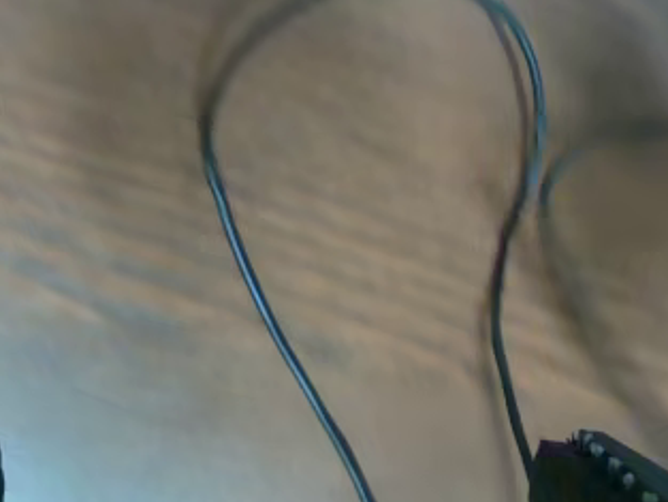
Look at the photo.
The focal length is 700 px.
Seen from the camera, the point at x=144, y=127 lies at a depth of 292 millimetres.
The point at x=662, y=336 appears at a camera distance of 385 millimetres.
When the point at x=109, y=178 and the point at x=406, y=404 are compared by camera distance, the farther is the point at x=406, y=404.
Relative to the camera, the point at x=432, y=255 sits at a depth of 338 millimetres.
From where the picture was taken, the point at x=118, y=291 is about 285 millimetres away.
By my estimate, the point at x=272, y=127 is 313 millimetres from the camera.
